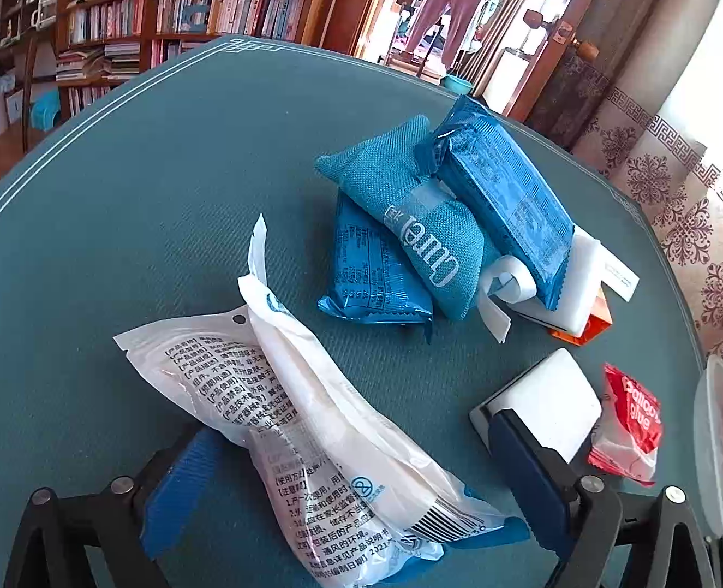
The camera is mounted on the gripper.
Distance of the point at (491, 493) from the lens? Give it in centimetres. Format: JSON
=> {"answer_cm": 12.1}
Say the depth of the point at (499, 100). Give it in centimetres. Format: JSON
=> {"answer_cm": 308.7}
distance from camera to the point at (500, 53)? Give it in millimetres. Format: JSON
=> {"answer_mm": 3088}
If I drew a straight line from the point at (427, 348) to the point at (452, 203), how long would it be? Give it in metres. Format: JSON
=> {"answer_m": 0.068}
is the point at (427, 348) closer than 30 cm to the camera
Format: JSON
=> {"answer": true}
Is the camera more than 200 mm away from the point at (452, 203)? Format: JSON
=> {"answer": false}
